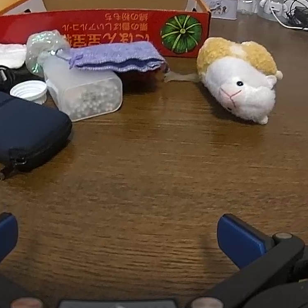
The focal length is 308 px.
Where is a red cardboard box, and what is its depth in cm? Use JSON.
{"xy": [101, 27], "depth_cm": 41.0}
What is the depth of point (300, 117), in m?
0.30
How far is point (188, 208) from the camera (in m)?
0.21
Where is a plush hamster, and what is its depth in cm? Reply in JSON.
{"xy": [239, 83], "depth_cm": 26.8}
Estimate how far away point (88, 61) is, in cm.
28.8
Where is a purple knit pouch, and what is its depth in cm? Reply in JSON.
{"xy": [118, 57], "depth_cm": 29.9}
